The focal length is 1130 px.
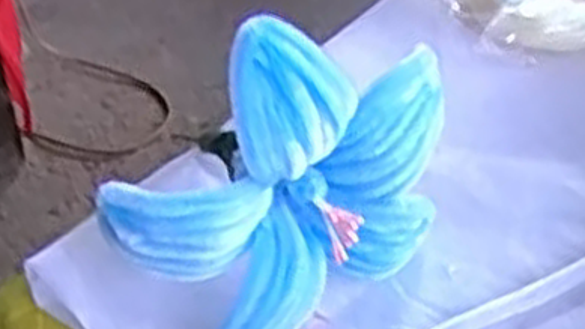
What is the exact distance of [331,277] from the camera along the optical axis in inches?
14.76

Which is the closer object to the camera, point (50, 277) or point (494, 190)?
point (50, 277)

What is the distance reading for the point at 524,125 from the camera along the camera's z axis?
43.7 cm

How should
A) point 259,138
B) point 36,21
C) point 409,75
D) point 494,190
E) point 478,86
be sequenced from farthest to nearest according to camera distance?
point 36,21
point 478,86
point 494,190
point 409,75
point 259,138

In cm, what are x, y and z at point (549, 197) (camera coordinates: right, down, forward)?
(9.3, 1.2, 40.3)

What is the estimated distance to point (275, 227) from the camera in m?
0.34

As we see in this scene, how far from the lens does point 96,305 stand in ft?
1.18

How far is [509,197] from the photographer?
0.40 meters

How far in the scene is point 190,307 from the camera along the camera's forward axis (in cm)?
36.2

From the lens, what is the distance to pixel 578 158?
1.376 ft

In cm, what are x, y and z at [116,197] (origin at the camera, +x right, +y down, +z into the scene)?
(-4.8, 0.9, 31.5)

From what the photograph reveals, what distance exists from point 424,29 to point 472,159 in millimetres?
85

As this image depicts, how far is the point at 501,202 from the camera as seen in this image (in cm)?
40.1

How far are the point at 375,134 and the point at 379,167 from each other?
0.01m

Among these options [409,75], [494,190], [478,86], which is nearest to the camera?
[409,75]

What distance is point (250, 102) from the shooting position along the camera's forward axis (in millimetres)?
307

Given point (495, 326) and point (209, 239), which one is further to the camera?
point (495, 326)

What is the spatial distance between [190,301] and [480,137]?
13.6 centimetres

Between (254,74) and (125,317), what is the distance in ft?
0.33

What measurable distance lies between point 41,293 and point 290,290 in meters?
0.08

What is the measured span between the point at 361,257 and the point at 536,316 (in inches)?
2.32

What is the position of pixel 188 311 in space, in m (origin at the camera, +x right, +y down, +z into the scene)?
(-0.033, 0.047, 0.362)

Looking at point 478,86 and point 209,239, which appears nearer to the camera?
point 209,239
